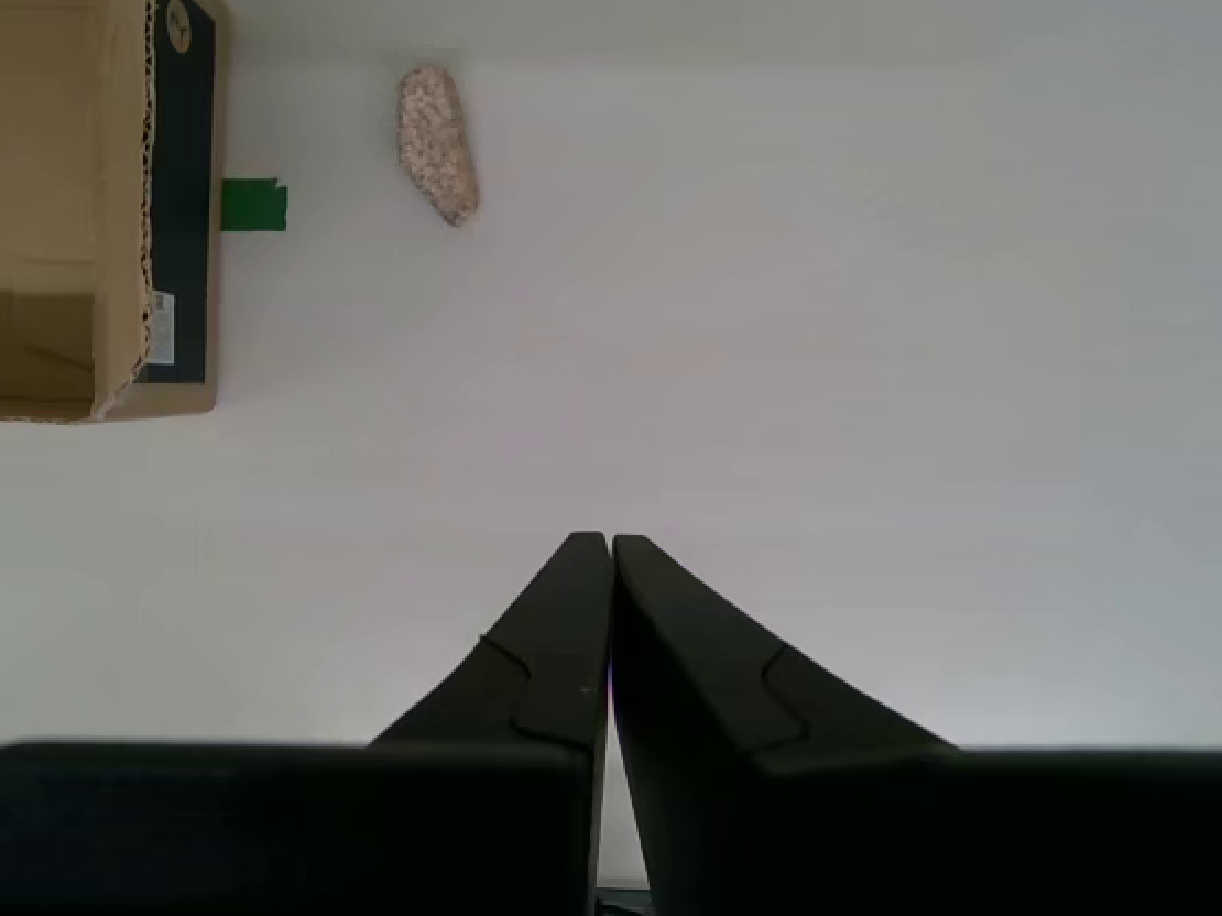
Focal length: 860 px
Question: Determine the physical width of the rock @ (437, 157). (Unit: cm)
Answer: The estimated width of the rock @ (437, 157) is 3.0 centimeters.

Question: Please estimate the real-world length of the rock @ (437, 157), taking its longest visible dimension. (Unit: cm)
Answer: The true length of the rock @ (437, 157), not its pixel size, is 7.1 centimeters.

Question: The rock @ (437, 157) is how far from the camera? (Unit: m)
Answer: The rock @ (437, 157) sits 0.382 meters from the camera.

